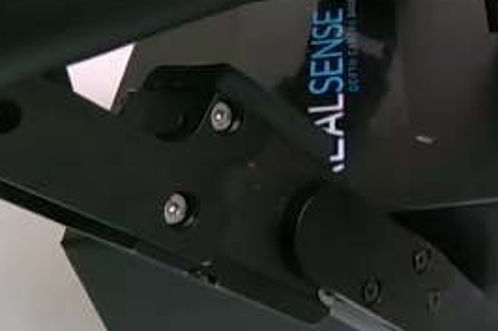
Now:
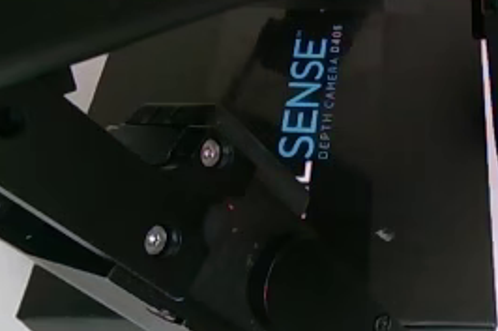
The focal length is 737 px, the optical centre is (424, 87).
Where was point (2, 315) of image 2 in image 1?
out of view
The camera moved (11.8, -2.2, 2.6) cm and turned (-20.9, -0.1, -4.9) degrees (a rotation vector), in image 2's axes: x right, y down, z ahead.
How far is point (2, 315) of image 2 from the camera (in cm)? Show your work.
In image 1: out of view, so can't triangulate
Depth by eye ≈ 19.8 cm
